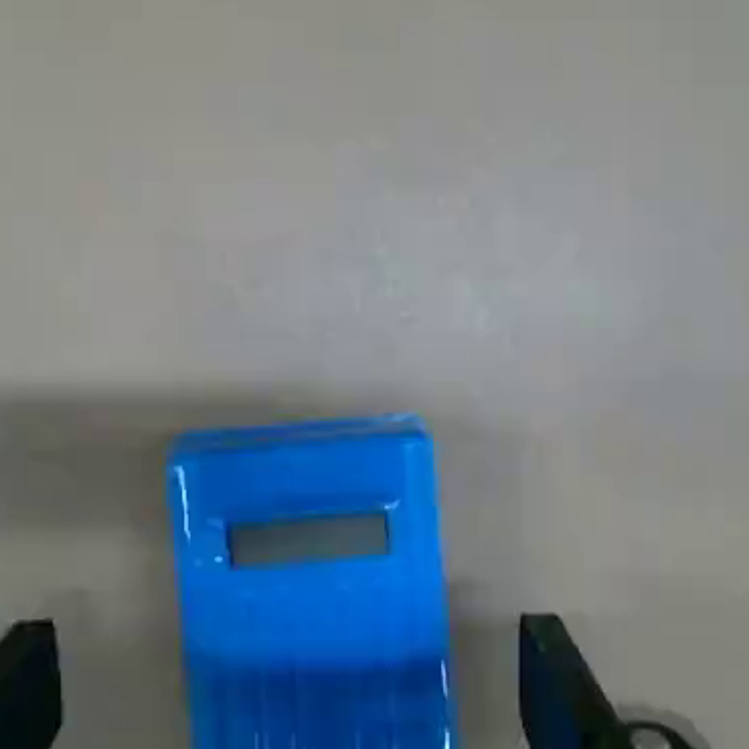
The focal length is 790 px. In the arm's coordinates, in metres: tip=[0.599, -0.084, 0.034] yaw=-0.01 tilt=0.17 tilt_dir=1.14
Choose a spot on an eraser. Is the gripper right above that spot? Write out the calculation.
Eraser: at (310, 620)
Spot straight below the gripper: (295, 622)
Error right in the picture ≈ 0.003 m
Error up in the picture ≈ 0.003 m
Picture right, in the arm's axes = (cos(yaw), sin(yaw)) = (cos(-0.01), sin(-0.01)) = (1.000, -0.010)
Picture up, in the arm's axes = (-sin(yaw), cos(yaw)) = (0.010, 1.000)
Move = error right × picture right + error up × picture up = 0.003 × (1.000, -0.010) + 0.003 × (0.010, 1.000) = (0.003, 0.003) m
Target = tip + move = (0.599, -0.084) + (0.003, 0.003) = (0.602, -0.081) m
Length of the move = √(0.003² + 0.003²) = 0.004 m
Lined up (within 0.02 m)? 0.004 < 0.02, so yes
